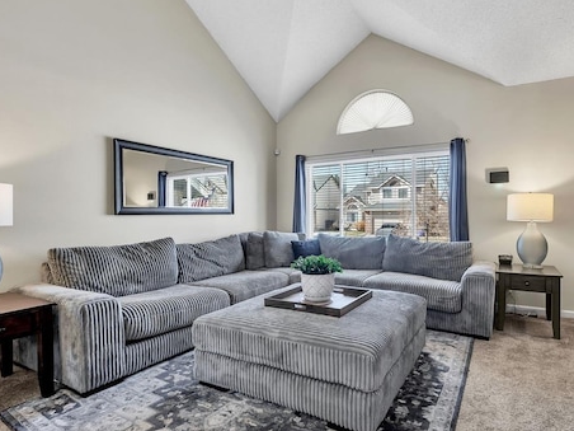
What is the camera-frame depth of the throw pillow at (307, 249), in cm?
430.1
